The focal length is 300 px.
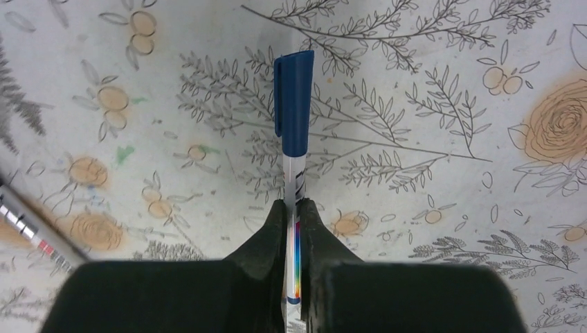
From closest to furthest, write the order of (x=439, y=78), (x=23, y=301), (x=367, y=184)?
1. (x=439, y=78)
2. (x=367, y=184)
3. (x=23, y=301)

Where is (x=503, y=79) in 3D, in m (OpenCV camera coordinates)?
(0.092, -0.040, 0.132)

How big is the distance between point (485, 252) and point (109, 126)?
220mm

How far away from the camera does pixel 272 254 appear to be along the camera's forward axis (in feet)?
0.272

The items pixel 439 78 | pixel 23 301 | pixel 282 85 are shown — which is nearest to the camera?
pixel 282 85

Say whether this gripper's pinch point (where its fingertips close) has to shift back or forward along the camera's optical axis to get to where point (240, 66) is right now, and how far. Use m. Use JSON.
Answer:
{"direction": "back", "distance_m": 0.022}

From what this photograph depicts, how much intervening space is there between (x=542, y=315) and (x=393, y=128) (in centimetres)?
19.2

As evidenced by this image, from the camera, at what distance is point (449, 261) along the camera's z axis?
19.0 centimetres

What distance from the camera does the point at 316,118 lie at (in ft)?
0.457

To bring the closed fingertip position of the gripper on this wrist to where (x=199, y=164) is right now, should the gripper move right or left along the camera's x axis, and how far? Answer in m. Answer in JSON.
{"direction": "left", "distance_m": 0.047}

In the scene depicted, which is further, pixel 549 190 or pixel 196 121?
pixel 549 190

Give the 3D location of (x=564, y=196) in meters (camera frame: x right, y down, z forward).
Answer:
(0.148, 0.015, 0.163)

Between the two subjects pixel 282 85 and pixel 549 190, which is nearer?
pixel 282 85

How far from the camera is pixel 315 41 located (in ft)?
0.404

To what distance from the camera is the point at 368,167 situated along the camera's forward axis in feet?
0.498

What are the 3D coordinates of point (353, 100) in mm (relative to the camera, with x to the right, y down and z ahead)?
(26, -31, 135)

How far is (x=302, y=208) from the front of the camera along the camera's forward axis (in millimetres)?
131

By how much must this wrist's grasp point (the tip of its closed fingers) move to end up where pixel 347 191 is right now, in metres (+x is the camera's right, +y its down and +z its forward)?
(0.028, -0.007, 0.009)

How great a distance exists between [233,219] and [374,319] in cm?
14.3

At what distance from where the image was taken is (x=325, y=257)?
3.13 inches

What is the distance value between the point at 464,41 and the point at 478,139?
0.048 metres

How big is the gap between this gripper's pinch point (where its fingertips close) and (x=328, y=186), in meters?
0.021

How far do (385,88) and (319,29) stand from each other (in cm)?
3.8

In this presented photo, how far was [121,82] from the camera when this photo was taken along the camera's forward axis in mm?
129

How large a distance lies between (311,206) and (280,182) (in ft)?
0.087

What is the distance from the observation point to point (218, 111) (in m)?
0.137

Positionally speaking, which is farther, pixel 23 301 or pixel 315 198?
pixel 23 301
